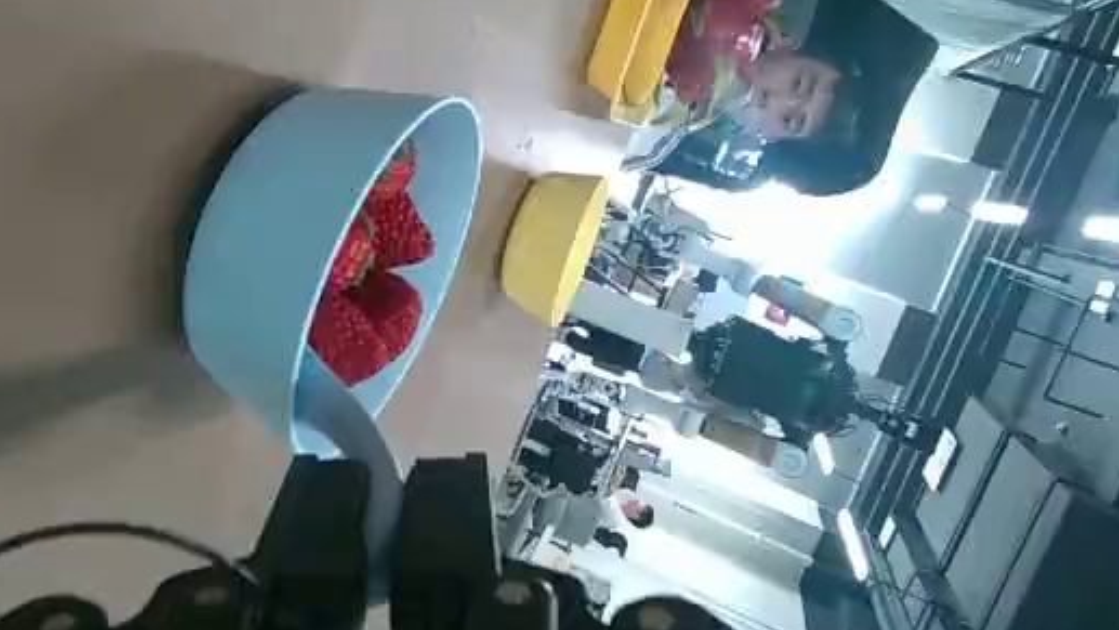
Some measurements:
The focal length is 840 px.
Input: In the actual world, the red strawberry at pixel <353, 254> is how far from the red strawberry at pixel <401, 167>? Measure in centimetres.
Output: 3.4 cm
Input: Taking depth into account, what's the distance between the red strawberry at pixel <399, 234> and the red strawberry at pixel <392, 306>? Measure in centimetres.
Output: 2.4 cm
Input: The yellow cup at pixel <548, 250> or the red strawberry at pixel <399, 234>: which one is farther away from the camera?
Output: the yellow cup
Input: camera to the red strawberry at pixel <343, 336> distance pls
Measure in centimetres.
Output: 25.2 cm
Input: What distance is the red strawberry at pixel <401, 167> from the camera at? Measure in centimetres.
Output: 26.8 cm
